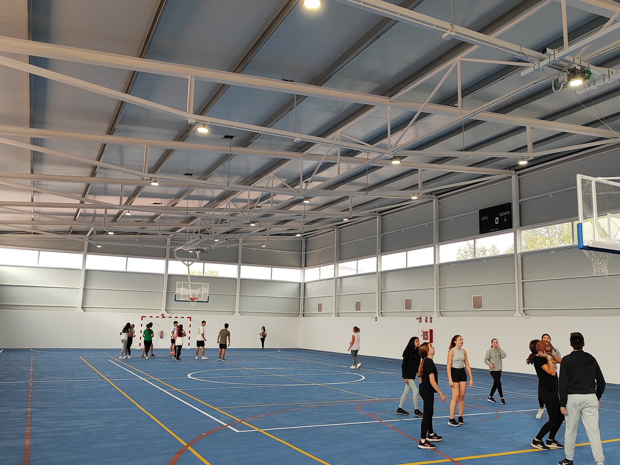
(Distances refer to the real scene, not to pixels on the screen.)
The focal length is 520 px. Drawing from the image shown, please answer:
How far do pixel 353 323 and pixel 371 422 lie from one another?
24435 mm

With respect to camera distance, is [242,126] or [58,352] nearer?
[242,126]

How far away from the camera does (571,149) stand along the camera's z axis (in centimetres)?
1866

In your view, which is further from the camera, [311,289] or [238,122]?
[311,289]

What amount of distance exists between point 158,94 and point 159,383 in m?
9.85

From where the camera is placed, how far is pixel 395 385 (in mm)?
18849

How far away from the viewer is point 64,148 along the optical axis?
21.0 metres

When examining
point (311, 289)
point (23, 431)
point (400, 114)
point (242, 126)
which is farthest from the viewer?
point (311, 289)

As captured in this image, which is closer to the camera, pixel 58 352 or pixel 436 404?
pixel 436 404

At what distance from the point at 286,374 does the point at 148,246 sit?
2269cm

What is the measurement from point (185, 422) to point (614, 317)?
55.8ft

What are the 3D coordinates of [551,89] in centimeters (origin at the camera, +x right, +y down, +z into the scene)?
(773, -456, 1614)

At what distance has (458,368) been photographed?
11388 mm

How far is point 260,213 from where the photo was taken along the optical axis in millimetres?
28358

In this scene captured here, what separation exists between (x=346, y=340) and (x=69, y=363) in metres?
18.2

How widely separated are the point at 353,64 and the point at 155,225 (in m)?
27.1

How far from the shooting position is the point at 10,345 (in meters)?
36.6

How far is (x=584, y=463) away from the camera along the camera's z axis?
27.6 feet

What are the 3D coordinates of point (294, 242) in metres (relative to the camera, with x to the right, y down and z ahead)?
(-1.34, 0.89, 45.40)

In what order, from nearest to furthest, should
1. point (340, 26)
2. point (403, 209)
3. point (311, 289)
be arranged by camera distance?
point (340, 26) → point (403, 209) → point (311, 289)

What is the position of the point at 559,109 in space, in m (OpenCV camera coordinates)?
(8.91, -4.38, 18.00)

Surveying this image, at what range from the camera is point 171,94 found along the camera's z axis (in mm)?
16204

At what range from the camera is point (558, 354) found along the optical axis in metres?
13.0
